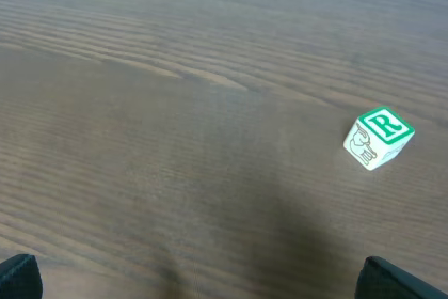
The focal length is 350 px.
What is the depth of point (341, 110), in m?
0.293
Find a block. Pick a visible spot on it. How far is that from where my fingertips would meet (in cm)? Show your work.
Where the fingertips would meet: pixel (192, 274), depth ≈ 9.5 cm
Block: pixel (381, 134), depth ≈ 23.8 cm
Ahead = object depth - fingertip depth = 23.8 - 9.5 = 14.3 cm
Right of the fingertips ≈ 12.9 cm
Down from the fingertips ≈ -4.6 cm
Straight-line distance = sqrt(ahead^2 + right^2 + down^2) = sqrt(14.3^2 + 12.9^2 + (-4.6)^2) = 19.8 cm
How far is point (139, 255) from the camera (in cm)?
21.2
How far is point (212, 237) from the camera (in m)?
0.220
